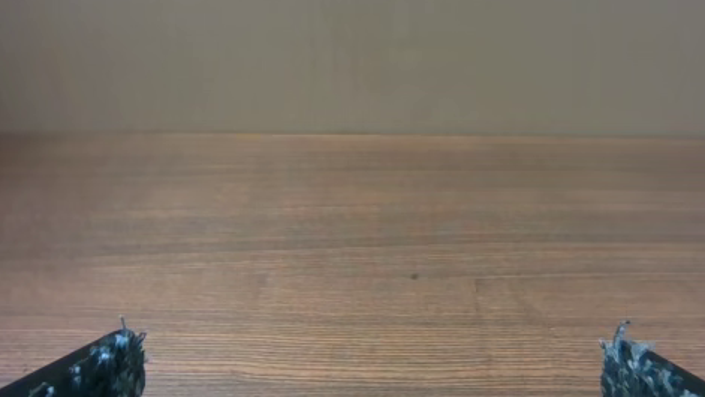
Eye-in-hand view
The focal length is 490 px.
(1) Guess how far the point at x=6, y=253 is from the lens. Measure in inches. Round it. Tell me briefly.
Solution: From the viewpoint of this photo, the point at x=6, y=253 is 17 inches away.
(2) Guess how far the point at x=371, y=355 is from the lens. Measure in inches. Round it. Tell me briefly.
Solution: From the viewpoint of this photo, the point at x=371, y=355 is 13 inches away.
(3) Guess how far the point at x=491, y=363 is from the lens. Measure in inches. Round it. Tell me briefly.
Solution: From the viewpoint of this photo, the point at x=491, y=363 is 12 inches away.
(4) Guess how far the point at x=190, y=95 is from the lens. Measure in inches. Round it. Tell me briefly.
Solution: From the viewpoint of this photo, the point at x=190, y=95 is 24 inches away.
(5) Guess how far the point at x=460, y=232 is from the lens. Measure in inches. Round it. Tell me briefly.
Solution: From the viewpoint of this photo, the point at x=460, y=232 is 17 inches away.
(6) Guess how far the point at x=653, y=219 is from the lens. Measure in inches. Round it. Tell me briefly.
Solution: From the viewpoint of this photo, the point at x=653, y=219 is 17 inches away.
